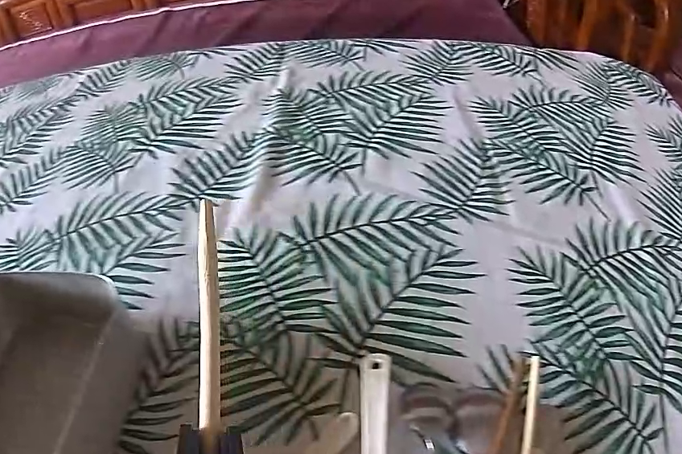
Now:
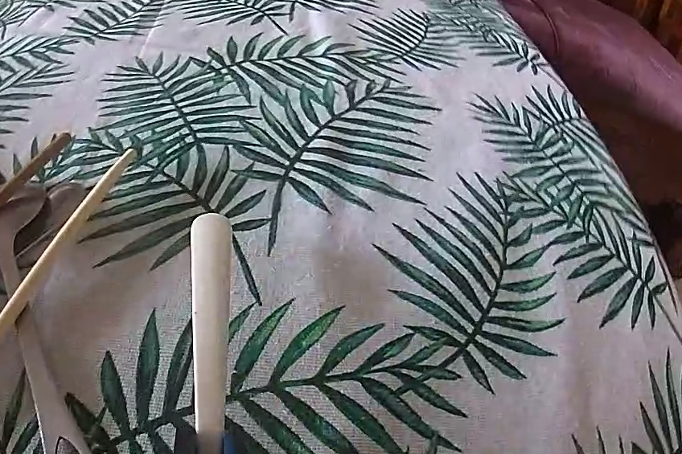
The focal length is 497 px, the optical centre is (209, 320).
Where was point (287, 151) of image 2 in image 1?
[655, 362]
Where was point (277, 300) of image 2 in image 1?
out of view
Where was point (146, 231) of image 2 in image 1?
[604, 445]
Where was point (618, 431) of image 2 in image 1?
out of view
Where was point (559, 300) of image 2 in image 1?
out of view
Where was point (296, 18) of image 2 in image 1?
[603, 194]
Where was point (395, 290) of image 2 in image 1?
out of view
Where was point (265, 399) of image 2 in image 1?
out of view
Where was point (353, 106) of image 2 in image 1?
[675, 309]
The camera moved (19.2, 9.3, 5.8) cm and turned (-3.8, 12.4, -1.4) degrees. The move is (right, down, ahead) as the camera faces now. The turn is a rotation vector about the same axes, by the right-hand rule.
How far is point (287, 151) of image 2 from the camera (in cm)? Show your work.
In image 1: (655, 362)
Lens distortion: too large to triangulate
Depth ≈ 21.4 cm
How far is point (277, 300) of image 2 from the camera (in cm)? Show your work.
In image 1: out of view, so can't triangulate
Depth ≈ 17.0 cm
